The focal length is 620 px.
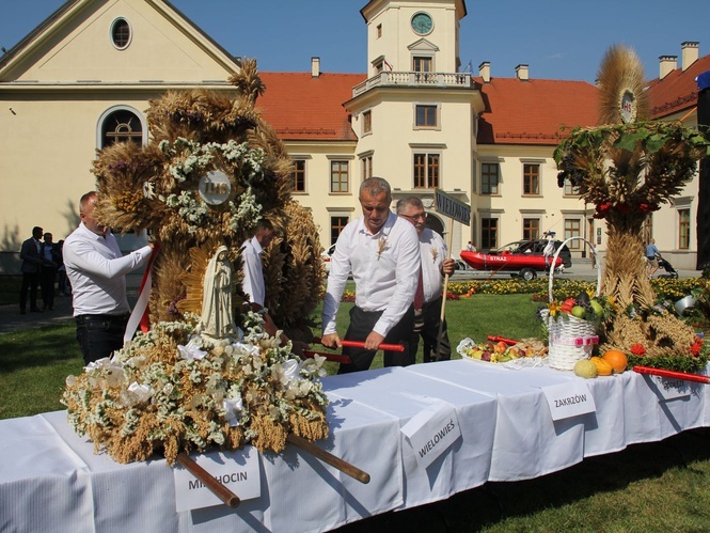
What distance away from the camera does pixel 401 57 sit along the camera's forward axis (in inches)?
1369

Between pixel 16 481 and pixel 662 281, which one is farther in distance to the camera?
pixel 662 281

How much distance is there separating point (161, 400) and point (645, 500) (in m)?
2.99

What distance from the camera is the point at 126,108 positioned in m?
25.1

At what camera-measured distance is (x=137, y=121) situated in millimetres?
25400

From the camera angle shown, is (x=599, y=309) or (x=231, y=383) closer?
(x=231, y=383)

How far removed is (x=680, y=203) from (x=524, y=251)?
1139 cm

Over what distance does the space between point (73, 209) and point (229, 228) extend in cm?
2575

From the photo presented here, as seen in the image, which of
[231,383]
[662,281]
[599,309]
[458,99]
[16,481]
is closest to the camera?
[16,481]

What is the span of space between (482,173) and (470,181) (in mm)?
3863

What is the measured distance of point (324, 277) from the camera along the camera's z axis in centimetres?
471

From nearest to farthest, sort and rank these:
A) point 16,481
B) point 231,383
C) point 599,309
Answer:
point 16,481 → point 231,383 → point 599,309

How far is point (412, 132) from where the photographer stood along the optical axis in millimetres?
34101

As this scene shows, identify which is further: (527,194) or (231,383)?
(527,194)

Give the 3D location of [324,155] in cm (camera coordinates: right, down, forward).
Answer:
(-187, -670, 3726)

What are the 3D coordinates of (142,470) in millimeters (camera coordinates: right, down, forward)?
(-739, 710, 2140)

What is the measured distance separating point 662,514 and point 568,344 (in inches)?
41.7

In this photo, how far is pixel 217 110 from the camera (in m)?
2.68

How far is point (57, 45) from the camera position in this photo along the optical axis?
25.2m

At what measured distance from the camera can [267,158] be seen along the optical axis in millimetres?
2865

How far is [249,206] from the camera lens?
8.59ft

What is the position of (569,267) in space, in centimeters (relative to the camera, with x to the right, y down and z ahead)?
(1053, 5, 3042)

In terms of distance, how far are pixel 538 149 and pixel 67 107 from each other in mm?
26837
